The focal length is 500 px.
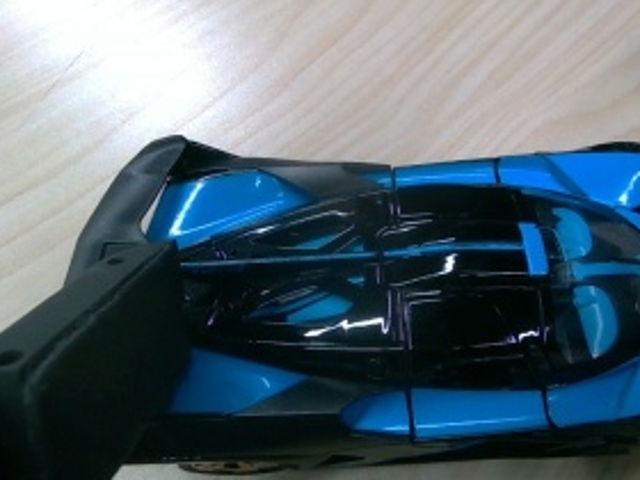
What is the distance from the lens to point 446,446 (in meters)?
0.090

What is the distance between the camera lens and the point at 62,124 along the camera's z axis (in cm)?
17.3

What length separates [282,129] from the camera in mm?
162

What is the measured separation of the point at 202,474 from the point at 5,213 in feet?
0.324

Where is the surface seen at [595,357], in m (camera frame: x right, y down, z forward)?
(0.050, 0.021, 0.085)

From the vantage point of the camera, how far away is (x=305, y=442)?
0.089 metres

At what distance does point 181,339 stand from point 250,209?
0.027m

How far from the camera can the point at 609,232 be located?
0.087 meters

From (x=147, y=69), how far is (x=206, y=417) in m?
0.142

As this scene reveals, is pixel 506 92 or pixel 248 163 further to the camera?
pixel 506 92

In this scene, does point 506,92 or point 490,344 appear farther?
point 506,92

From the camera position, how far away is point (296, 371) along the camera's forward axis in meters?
0.091

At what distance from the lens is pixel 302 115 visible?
164mm

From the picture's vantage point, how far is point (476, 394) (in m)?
0.087

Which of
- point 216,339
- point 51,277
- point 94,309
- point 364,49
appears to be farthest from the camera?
point 364,49

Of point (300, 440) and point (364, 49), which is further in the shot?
point (364, 49)

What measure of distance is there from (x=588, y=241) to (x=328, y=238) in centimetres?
4.7

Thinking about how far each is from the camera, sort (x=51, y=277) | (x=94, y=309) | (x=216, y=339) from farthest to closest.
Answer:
(x=51, y=277) > (x=216, y=339) > (x=94, y=309)

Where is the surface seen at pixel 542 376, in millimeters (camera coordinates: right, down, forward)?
(40, 25, 86)

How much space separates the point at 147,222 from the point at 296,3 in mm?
135

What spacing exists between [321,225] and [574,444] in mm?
63

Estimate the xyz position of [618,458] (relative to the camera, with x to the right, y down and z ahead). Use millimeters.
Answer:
(64, 47, 101)

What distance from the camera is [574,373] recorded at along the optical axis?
0.280 feet
